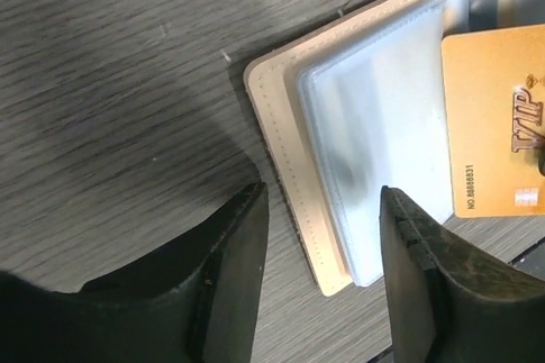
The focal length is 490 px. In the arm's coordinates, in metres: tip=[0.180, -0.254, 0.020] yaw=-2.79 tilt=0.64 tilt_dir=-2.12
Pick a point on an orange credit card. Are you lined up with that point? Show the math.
Orange credit card: at (533, 76)
Spot straight below the gripper: (307, 183)
Offset right in the image ≈ 0.072 m
Offset up in the image ≈ 0.029 m
Image right, in the arm's axes = (cos(yaw), sin(yaw)) = (cos(-2.79), sin(-2.79)) = (-0.939, -0.344)
Image up, in the arm's axes = (-sin(yaw), cos(yaw)) = (0.344, -0.939)
Move = offset right * image right + offset up * image up = 0.072 * (-0.939, -0.344) + 0.029 * (0.344, -0.939) = (-0.058, -0.052) m
Target = tip + move = (0.180, -0.254) + (-0.058, -0.052) = (0.122, -0.306) m
Length of the move = sqrt((-0.058)^2 + (-0.052)^2) = 0.078 m
Lined up (within 0.02 m)? 0.078 >= 0.02, so no
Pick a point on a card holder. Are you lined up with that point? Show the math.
Card holder: at (370, 89)
Spot straight below the gripper: (307, 183)
Offset right in the image ≈ 0.019 m
Offset up in the image ≈ 0.029 m
Image right, in the arm's axes = (cos(yaw), sin(yaw)) = (cos(-2.79), sin(-2.79)) = (-0.939, -0.344)
Image up, in the arm's axes = (-sin(yaw), cos(yaw)) = (0.344, -0.939)
Move = offset right * image right + offset up * image up = 0.019 * (-0.939, -0.344) + 0.029 * (0.344, -0.939) = (-0.008, -0.034) m
Target = tip + move = (0.180, -0.254) + (-0.008, -0.034) = (0.172, -0.288) m
Length of the move = sqrt((-0.008)^2 + (-0.034)^2) = 0.035 m
Lined up (within 0.02 m)? 0.035 >= 0.02, so no
